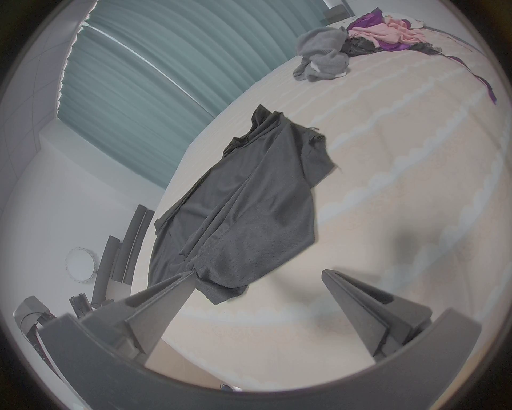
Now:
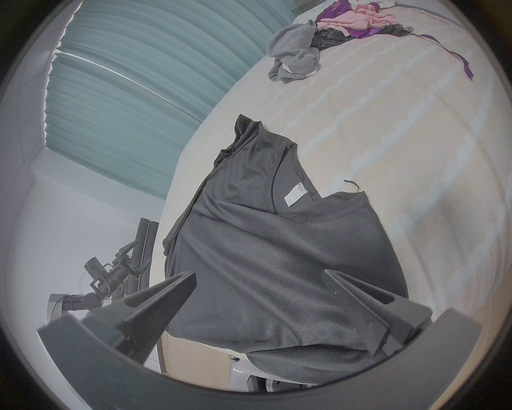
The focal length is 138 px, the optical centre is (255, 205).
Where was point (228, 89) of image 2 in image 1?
[247, 87]
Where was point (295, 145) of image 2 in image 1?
[323, 137]
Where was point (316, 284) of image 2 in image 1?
hidden
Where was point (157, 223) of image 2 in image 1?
[153, 212]
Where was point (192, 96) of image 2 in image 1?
[210, 90]
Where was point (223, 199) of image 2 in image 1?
[227, 190]
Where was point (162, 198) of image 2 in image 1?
[162, 187]
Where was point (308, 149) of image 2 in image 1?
[340, 143]
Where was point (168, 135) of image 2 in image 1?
[180, 125]
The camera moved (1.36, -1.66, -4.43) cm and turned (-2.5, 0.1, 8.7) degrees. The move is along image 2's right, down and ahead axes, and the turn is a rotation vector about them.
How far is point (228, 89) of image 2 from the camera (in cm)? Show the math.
Match in image 1: (247, 87)
Lens distortion: too large to triangulate
Estimated depth ≈ 116.1 cm
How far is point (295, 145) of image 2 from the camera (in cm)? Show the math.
Match in image 1: (323, 137)
Lens distortion: too large to triangulate
Estimated depth ≈ 20.5 cm
